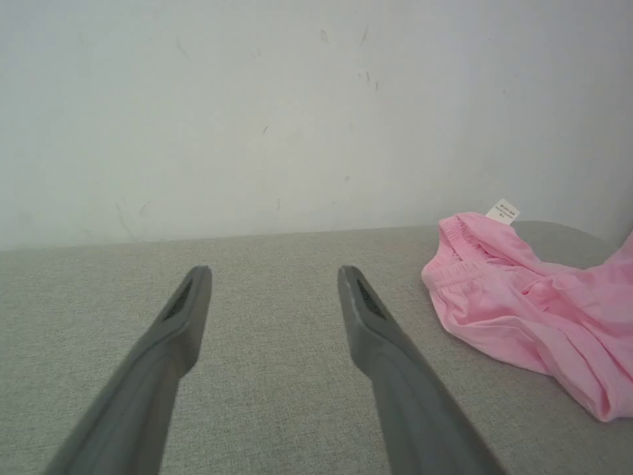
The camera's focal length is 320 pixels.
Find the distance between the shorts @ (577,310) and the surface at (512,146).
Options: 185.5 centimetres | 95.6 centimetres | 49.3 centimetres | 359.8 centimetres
49.3 centimetres
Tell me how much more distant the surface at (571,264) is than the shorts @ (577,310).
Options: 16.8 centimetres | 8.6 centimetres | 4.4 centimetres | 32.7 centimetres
16.8 centimetres
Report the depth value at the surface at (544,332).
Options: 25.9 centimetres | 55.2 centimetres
25.9 centimetres
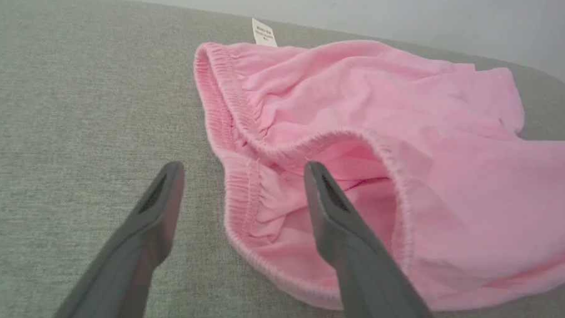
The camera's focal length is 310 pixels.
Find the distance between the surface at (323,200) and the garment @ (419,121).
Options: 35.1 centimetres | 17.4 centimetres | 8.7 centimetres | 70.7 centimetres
17.4 centimetres
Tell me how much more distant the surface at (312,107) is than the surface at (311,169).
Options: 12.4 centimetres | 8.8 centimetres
12.4 centimetres
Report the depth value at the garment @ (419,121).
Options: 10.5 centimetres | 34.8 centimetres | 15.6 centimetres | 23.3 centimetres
23.3 centimetres
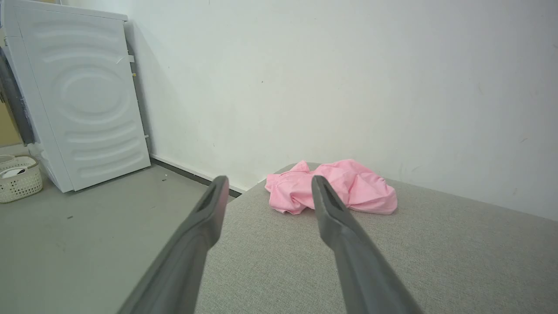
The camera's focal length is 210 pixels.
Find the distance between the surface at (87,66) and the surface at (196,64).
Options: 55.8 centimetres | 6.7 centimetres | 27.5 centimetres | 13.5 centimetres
55.8 centimetres
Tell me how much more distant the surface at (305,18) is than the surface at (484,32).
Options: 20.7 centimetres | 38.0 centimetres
20.7 centimetres
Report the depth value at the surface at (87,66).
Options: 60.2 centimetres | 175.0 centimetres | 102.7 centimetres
102.7 centimetres
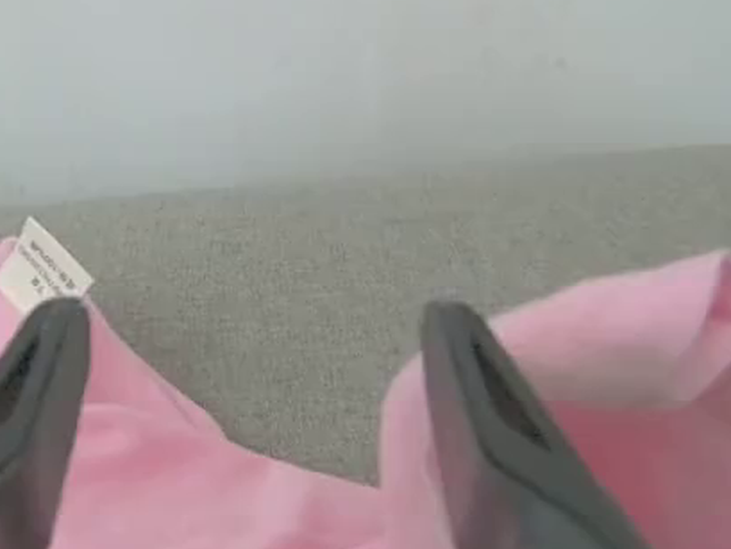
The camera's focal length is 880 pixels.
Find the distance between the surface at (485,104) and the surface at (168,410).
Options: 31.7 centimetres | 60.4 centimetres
31.7 centimetres
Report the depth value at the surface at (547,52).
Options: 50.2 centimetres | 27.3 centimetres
50.2 centimetres
